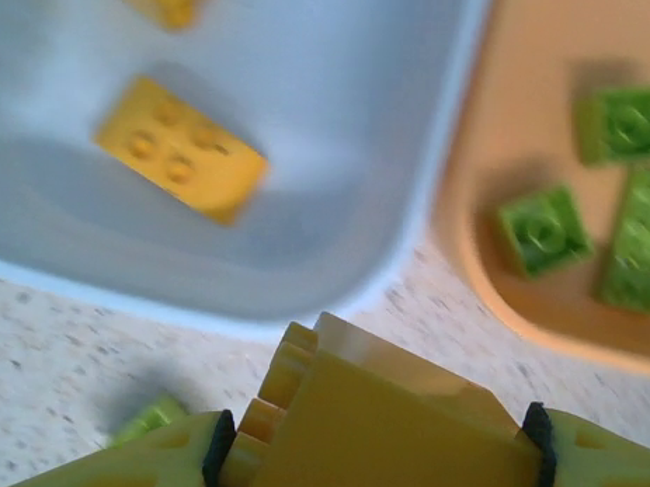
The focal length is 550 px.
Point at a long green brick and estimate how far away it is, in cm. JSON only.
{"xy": [647, 240], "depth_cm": 24.7}
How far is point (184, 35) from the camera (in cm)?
22.2
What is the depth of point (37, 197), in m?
0.212
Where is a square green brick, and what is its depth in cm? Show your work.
Pixel: (542, 232)
Opposite edges: (505, 246), (579, 218)
Span in pixels = √((579 − 505)² + (246 − 218)²) = 79 px
True span ≈ 3.4 cm
Distance from the camera = focal length × true span ÷ span in pixels = 550 × 3.4 ÷ 79 = 23.7 cm
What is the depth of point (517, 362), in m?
0.251
